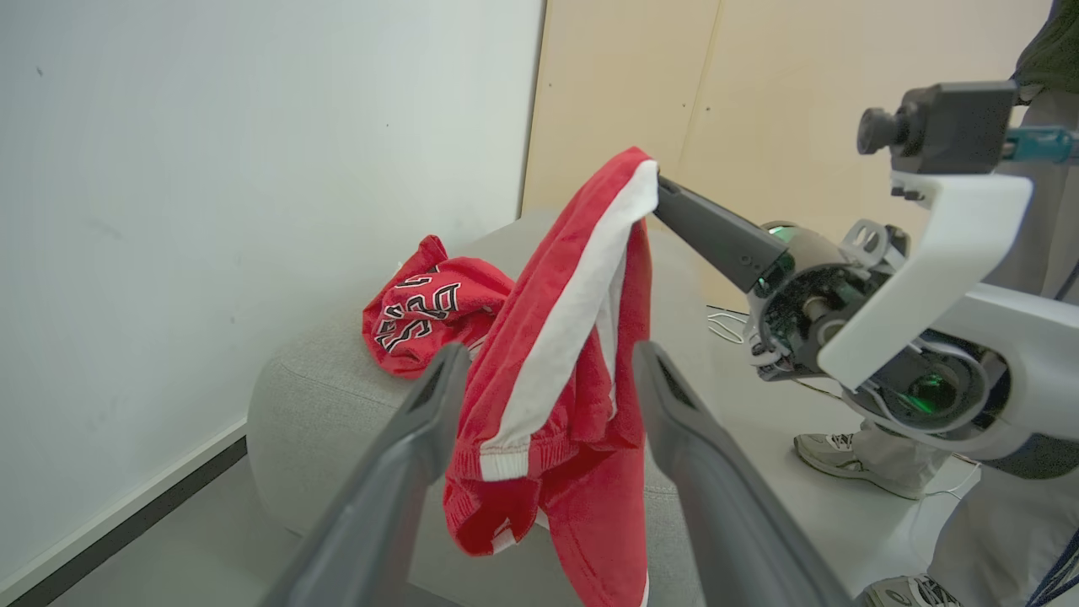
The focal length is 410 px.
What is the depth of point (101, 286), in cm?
46.1
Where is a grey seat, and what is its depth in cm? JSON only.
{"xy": [327, 399], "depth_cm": 44.0}
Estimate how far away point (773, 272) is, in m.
0.178
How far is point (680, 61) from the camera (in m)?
1.300
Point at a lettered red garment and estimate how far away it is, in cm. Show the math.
Pixel: (436, 306)
Edges: (386, 370), (479, 260)
Size in the image = √((479 − 386)² + (370 − 260)²) = 144 px
Actual size ≈ 15.3 cm
Depth = focal length × actual size / size in the image = 410 × 15.3 / 144 = 43.6 cm
